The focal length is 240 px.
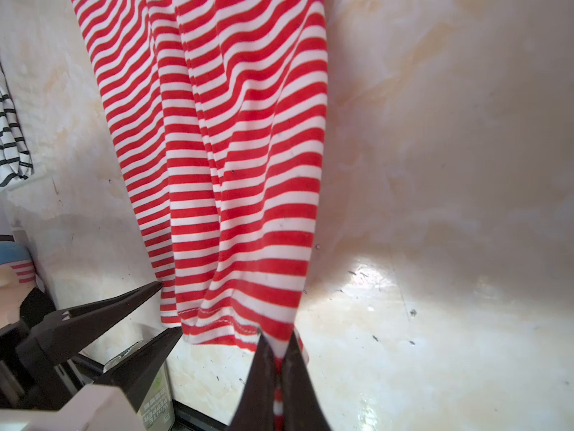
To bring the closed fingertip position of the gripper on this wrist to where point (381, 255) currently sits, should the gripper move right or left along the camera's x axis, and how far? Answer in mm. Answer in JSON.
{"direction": "right", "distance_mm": 51}

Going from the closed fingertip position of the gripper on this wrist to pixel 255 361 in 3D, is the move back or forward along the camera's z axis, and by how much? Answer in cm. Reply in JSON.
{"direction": "back", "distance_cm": 1.8}

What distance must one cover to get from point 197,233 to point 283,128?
0.300ft

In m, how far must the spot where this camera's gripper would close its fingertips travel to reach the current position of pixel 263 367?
0.022

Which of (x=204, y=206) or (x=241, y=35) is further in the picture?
(x=204, y=206)

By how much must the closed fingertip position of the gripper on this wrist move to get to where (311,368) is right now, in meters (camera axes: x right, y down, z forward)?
(0.020, 0.047, 0.066)

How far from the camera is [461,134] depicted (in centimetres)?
9.5

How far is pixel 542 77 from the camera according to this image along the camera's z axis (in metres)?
0.082

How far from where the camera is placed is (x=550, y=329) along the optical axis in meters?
0.098

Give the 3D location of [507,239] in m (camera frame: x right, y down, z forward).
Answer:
(0.086, 0.009, 0.097)

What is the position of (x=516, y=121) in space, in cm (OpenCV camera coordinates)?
(8.1, -3.1, 8.7)

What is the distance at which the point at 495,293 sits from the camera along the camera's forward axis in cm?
10.3

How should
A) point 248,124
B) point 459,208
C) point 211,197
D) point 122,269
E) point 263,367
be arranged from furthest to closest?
point 122,269 > point 211,197 > point 248,124 > point 459,208 > point 263,367

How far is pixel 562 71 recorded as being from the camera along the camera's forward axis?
0.079m

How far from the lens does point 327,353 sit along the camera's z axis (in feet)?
0.502

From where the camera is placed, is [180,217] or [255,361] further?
[180,217]

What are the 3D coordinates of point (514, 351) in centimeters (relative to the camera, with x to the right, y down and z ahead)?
(9.4, 5.2, 10.5)

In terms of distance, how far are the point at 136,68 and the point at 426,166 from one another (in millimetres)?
198

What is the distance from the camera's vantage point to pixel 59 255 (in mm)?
349

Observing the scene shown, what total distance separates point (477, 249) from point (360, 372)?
0.298 feet

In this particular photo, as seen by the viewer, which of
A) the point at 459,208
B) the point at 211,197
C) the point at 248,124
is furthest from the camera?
the point at 211,197

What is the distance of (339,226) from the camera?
5.08 inches

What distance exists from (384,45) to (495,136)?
54 mm

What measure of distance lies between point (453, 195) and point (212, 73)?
0.134 metres

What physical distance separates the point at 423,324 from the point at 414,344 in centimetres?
1.2

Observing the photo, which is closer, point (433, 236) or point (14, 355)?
point (433, 236)

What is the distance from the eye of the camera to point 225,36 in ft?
0.386
